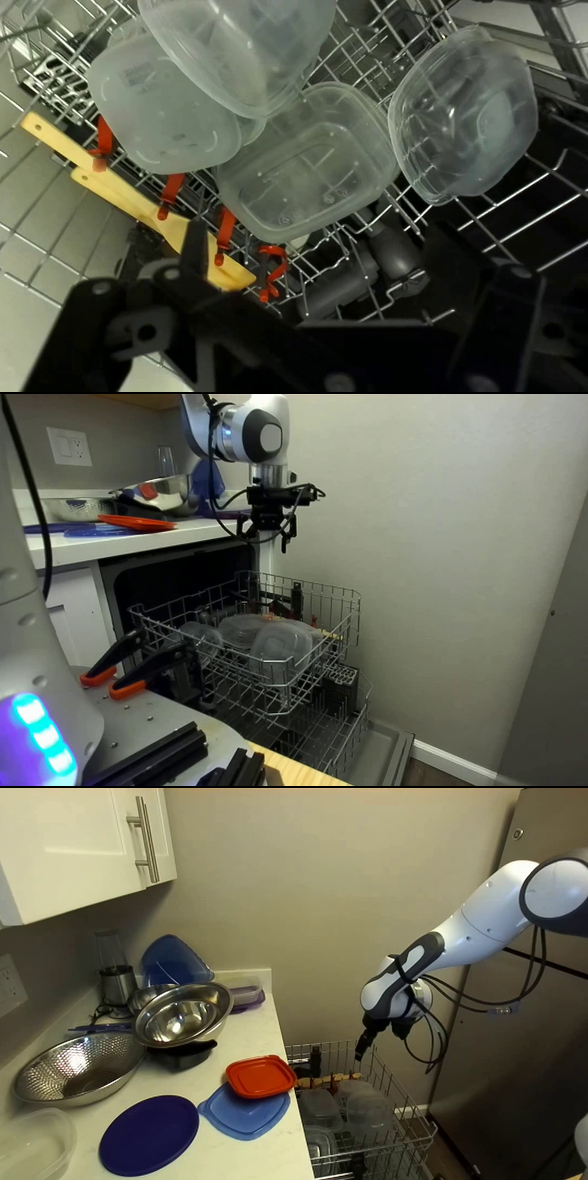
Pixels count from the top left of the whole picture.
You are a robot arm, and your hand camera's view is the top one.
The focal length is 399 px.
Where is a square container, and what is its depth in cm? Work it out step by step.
Pixel: (313, 172)
Edge pixels: (246, 227), (382, 108)
Apparent span = sqrt((382 - 246)^2 + (227 - 108)^2) = 181 px
Real span ≈ 20.2 cm
Depth = focal length * real span / apparent span = 399 * 20.2 / 181 = 44.5 cm
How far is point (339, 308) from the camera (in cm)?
59.6
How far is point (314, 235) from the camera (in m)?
0.59
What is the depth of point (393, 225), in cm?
55.2
